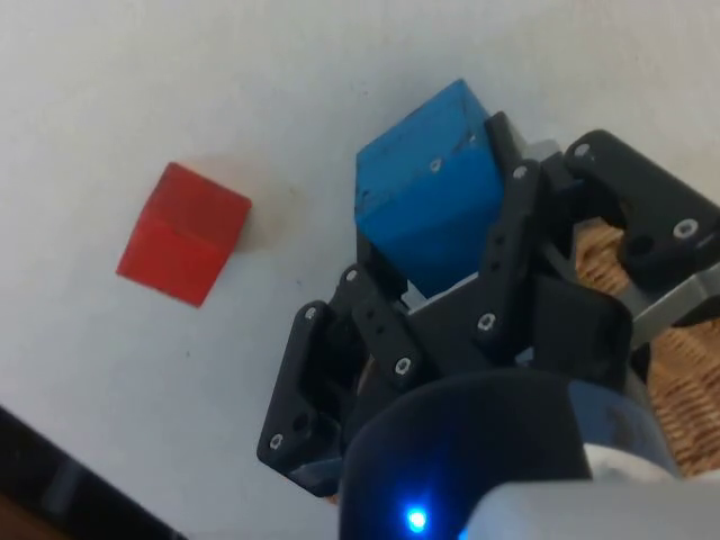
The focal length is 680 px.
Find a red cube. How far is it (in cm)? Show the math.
Location: (183, 233)
Opposite edges: (159, 291), (211, 181)
Size in pixels = sqrt((211 - 159)^2 + (291 - 181)^2) = 122 px
Physical size: about 6.6 cm
Depth = focal length * physical size / size in pixels = 680 * 6.6 / 122 = 36.8 cm
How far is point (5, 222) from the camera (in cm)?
41.7
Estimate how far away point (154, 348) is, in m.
0.483
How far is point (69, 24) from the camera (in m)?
0.329
